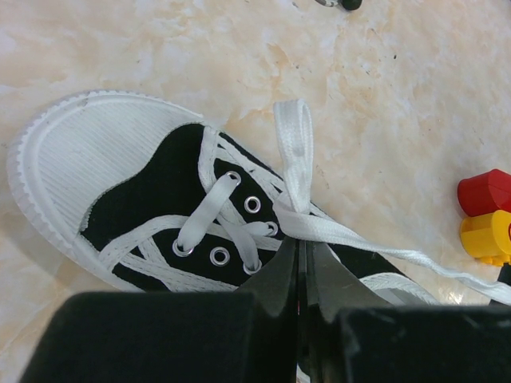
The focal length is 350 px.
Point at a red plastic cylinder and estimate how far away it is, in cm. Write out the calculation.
Position in the image: (490, 191)
Edges: (494, 169), (494, 212)
Size in the image = 212 - 169 = 43 px
Actual size ≈ 3.8 cm
Distance = focal length * actual size / size in the image = 350 * 3.8 / 43 = 30.9 cm
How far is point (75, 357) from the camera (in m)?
0.030
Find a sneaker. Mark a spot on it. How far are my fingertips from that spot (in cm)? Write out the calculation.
Where the fingertips would meet: pixel (304, 236), depth ≈ 14.9 cm
Sneaker: pixel (143, 191), depth ≈ 15.0 cm
Ahead = object depth - fingertip depth = 15.0 - 14.9 = 0.1 cm
Right of the fingertips ≈ -7.0 cm
Down from the fingertips ≈ -1.9 cm
Total distance = sqrt(ahead^2 + right^2 + down^2) = sqrt(0.1^2 + (-7.0)^2 + (-1.9)^2) = 7.3 cm
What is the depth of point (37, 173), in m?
0.133
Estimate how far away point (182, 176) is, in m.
0.158
